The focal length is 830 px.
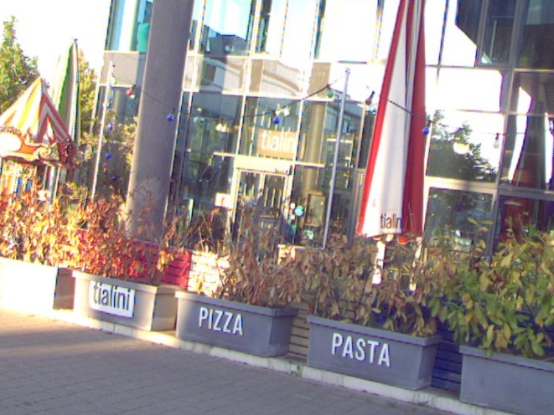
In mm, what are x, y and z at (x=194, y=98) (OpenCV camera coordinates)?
(-1839, -2298, 17966)

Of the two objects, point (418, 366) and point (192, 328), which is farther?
point (192, 328)

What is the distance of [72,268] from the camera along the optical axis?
8635 millimetres

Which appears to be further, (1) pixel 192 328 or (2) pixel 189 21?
(2) pixel 189 21

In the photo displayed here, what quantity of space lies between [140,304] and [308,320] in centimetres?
170

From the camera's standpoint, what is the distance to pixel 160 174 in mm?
11813

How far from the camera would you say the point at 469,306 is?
6.32 m

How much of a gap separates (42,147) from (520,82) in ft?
27.9

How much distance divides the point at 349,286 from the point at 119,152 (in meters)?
7.19

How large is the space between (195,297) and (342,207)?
551 inches

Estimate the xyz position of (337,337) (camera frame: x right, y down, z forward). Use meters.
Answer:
(0.49, 1.04, 6.87)

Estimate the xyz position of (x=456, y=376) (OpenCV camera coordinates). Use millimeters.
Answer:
(1589, 1448, 7481)

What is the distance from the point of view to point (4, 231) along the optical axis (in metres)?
8.96

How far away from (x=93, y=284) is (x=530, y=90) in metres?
9.62

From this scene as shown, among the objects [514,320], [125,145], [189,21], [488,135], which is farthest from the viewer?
[125,145]

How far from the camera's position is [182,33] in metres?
11.9

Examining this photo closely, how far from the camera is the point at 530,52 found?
1515cm

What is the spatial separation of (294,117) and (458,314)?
12952 mm

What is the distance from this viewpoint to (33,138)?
11.4 meters

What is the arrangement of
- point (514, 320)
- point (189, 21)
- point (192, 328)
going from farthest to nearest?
point (189, 21), point (192, 328), point (514, 320)

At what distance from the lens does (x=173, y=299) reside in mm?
7941

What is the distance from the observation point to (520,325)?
6.52m

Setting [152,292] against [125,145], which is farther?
[125,145]
